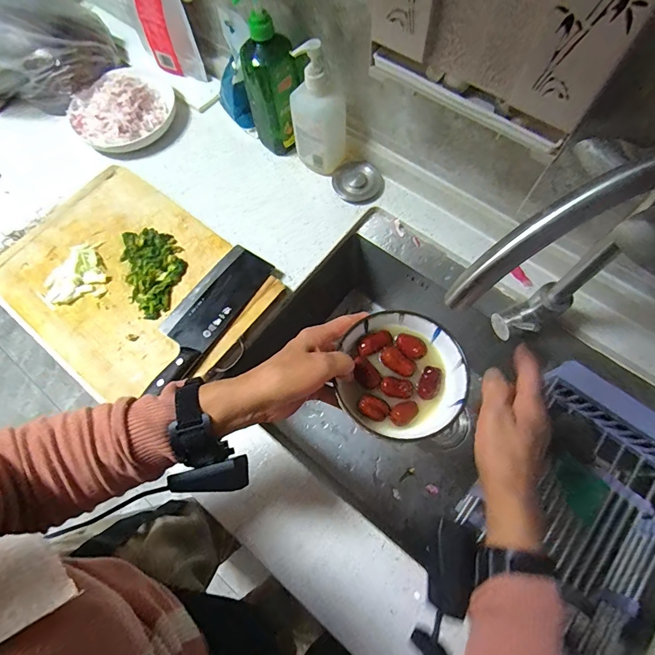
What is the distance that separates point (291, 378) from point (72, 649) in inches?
8.59

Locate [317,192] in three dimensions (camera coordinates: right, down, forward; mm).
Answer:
(-17, -237, 680)

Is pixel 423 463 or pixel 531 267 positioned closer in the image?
pixel 531 267

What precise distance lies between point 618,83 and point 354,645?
0.679 metres

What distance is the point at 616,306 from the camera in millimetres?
570

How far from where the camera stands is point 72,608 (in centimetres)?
22.3

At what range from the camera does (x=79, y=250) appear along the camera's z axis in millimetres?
622

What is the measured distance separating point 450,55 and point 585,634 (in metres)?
0.713

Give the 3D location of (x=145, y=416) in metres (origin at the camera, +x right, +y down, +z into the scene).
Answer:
(-0.157, 0.077, 0.335)

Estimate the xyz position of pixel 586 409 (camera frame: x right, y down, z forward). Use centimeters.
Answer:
(40.1, 12.7, 60.1)

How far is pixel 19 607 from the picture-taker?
20.2 cm

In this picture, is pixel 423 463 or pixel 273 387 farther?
pixel 423 463

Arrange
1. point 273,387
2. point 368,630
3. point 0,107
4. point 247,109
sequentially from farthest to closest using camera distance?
point 0,107, point 247,109, point 368,630, point 273,387

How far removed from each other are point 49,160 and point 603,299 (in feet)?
3.608

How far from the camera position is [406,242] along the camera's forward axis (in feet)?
2.154

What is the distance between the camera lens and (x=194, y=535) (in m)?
0.550

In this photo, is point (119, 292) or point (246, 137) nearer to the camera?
point (119, 292)

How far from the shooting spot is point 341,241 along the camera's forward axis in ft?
2.151

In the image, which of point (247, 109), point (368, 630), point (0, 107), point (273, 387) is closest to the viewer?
point (273, 387)

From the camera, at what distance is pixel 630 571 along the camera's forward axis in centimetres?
51.3

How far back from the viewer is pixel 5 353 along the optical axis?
1394mm

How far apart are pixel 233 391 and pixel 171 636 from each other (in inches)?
7.83

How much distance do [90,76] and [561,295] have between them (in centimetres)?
88.6
